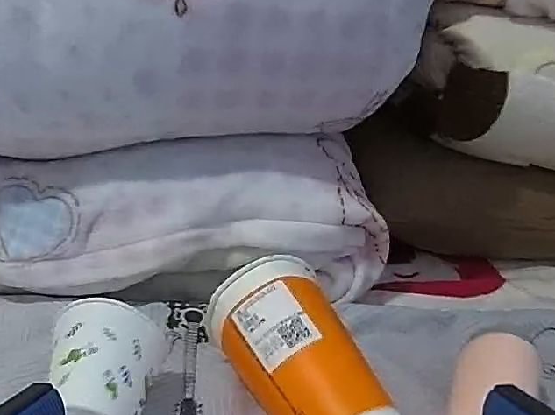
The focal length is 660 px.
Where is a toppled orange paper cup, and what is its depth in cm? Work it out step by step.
Position in the image: (305, 372)
Endpoints: (259, 405), (357, 343)
Size in the image = √((357 − 259)² + (405 − 343)²) = 116 px
True size ≈ 6.8 cm
Distance from the camera = focal length × true size / size in the image = 660 × 6.8 / 116 = 38.7 cm
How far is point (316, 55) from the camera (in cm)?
42.8
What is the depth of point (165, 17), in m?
0.387
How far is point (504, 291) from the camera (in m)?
0.605
